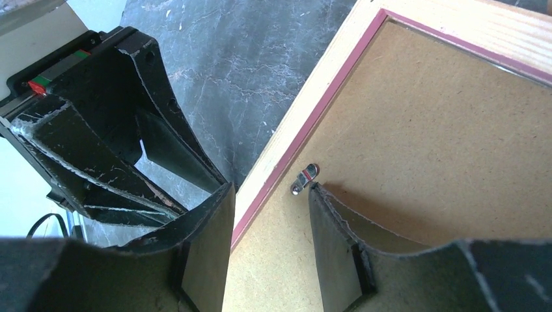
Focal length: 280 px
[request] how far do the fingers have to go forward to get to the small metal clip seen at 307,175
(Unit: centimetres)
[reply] 0.9 cm
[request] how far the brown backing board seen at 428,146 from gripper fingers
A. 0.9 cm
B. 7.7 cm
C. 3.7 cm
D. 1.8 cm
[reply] B
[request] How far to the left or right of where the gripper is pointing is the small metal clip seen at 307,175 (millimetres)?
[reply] 20 mm right
